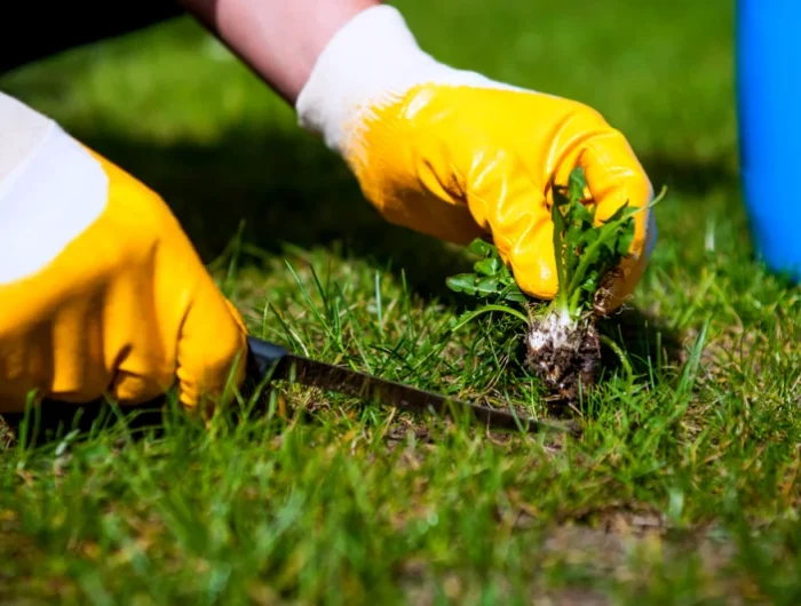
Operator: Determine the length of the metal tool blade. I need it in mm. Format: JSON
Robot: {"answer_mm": 156}
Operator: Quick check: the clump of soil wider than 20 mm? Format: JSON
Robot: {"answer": true}
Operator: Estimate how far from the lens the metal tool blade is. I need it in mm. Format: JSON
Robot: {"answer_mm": 664}
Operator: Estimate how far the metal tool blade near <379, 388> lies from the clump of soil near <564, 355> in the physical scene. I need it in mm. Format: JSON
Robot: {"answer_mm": 89}
